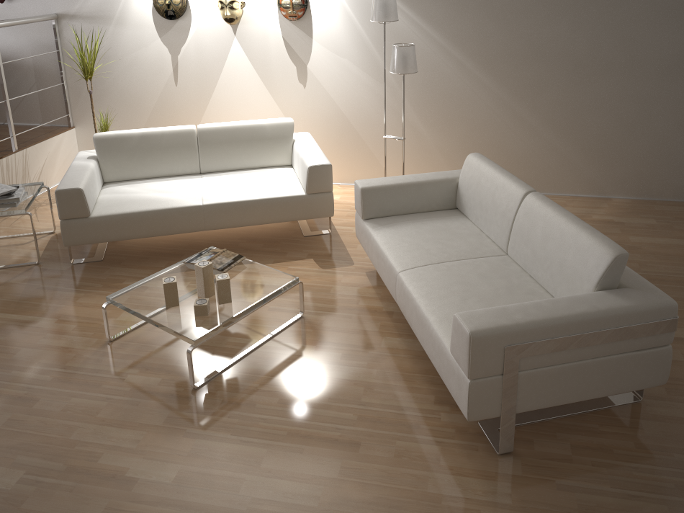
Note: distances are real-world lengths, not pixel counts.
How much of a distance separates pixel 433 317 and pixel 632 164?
9.76ft

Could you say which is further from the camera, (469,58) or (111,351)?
(469,58)

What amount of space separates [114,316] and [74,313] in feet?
0.81

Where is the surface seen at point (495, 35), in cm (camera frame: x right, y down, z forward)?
(120, -170, 471)

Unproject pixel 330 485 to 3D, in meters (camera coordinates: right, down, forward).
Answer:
(-0.04, 0.85, 2.56)

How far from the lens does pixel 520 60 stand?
4746mm

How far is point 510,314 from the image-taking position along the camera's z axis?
2493 mm

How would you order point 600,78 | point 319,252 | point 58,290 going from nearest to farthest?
point 58,290 < point 319,252 < point 600,78

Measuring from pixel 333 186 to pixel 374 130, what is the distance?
614 millimetres

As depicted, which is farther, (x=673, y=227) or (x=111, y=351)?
(x=673, y=227)

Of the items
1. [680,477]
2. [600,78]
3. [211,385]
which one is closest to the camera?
[680,477]

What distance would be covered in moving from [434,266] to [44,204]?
3.61 metres

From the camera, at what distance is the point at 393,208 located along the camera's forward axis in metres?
3.87

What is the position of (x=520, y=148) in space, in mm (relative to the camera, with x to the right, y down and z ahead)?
(1458, -870, 5063)

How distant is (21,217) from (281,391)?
3.15 metres

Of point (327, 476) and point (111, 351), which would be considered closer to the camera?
point (327, 476)

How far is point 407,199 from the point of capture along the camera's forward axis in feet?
12.7

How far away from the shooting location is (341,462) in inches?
105

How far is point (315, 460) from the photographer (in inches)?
105

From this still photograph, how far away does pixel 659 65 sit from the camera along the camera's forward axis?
4562 mm

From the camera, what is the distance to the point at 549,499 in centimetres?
248

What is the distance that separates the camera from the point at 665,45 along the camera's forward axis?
4488mm

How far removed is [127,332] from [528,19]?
11.7 ft
